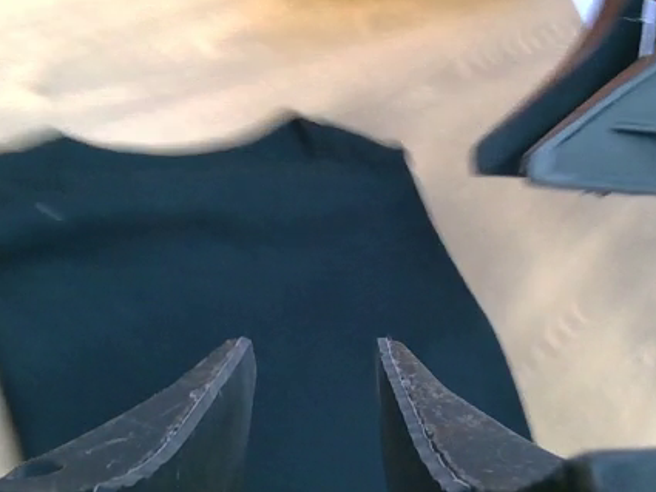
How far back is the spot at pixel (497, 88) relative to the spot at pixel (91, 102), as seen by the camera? around 0.200 m
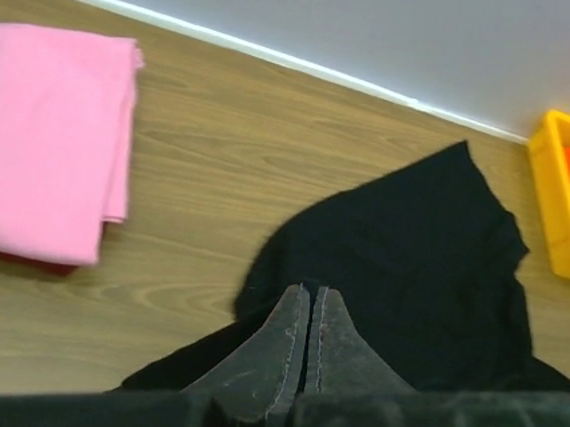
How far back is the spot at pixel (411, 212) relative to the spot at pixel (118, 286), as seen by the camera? around 0.155 m
